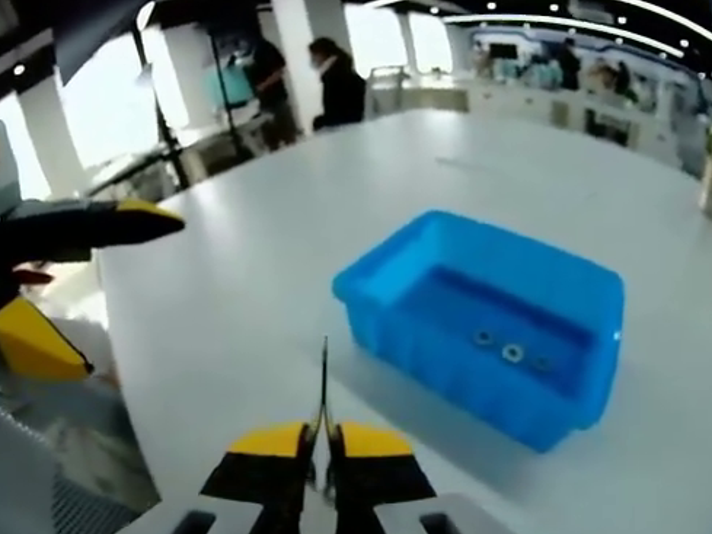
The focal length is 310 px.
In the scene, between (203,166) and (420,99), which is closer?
(203,166)

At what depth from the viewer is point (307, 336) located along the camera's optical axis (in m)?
0.23

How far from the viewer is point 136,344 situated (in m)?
0.23

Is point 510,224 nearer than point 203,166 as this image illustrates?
Yes

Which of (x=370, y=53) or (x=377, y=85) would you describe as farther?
(x=370, y=53)

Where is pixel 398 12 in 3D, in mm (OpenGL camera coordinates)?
(921, 4532, -4088)

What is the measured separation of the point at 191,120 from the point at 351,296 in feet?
14.28

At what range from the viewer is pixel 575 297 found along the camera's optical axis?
0.18 metres

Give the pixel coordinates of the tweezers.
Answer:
(325, 386)

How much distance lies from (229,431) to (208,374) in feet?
0.18

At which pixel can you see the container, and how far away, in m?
(491, 291), 0.233 m

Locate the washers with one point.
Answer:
(511, 352)

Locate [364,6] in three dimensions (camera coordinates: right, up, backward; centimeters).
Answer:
(29.7, 419.5, -366.1)

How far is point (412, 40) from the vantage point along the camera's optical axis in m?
4.48

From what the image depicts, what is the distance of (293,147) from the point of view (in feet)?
2.63

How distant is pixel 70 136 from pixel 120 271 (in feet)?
12.70

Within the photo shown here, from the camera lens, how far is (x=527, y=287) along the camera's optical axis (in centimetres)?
21.0

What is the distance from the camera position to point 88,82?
2096 mm

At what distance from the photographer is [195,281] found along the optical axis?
1.016 ft

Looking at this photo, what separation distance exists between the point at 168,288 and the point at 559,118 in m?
2.94
